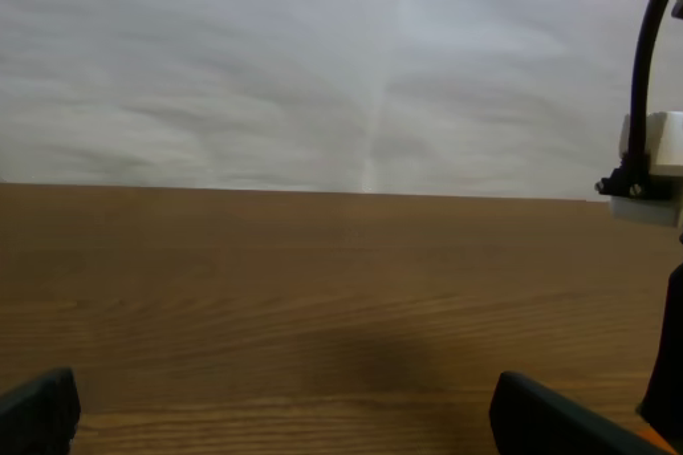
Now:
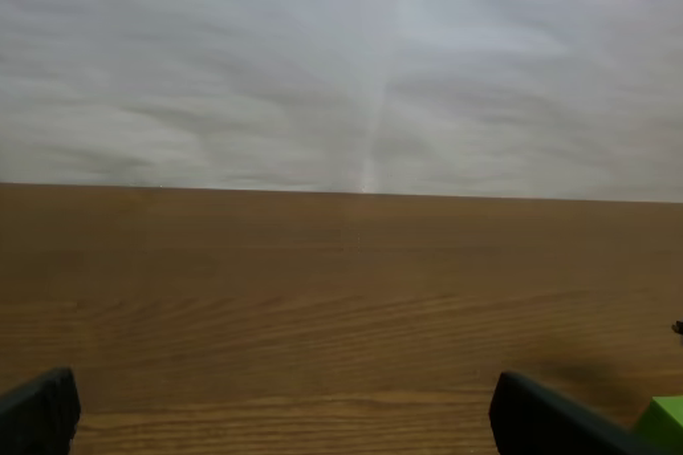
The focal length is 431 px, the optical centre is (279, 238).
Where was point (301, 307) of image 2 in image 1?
[301, 307]
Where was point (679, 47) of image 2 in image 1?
[678, 48]
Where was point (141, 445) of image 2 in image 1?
[141, 445]
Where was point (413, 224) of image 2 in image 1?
[412, 225]
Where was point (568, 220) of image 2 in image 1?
[567, 221]
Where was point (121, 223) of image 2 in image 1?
[120, 223]
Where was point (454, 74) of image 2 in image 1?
[453, 75]
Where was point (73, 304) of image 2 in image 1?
[73, 304]
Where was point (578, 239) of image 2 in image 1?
[577, 239]
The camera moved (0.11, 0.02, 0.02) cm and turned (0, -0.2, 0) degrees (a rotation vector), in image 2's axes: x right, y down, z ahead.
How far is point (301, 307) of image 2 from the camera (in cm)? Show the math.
Match in image 1: (301, 307)
Lens distortion: small
Corrected for the turn = (301, 307) rotated by (0, 0.2, 0) degrees = (303, 307)
Disparity in x = 303 - 301 = 2 px, too small to triangulate
Depth ≈ 41.9 cm
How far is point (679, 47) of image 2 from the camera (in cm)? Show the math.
Match in image 1: (678, 48)
Lens distortion: small
Corrected for the turn = (678, 48) rotated by (0, 0.2, 0) degrees = (681, 47)
Disparity in x = 681 - 679 = 2 px, too small to triangulate
Depth ≈ 64.5 cm
